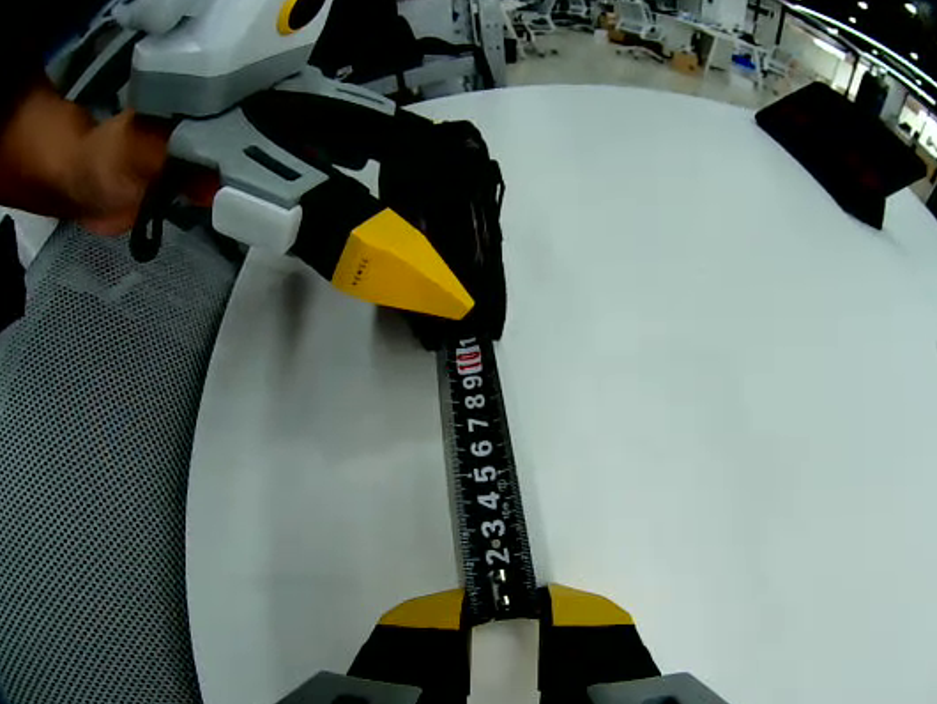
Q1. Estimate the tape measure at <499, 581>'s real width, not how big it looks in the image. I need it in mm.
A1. It's about 22 mm across.

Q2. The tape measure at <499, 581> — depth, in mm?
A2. Its depth is about 107 mm.

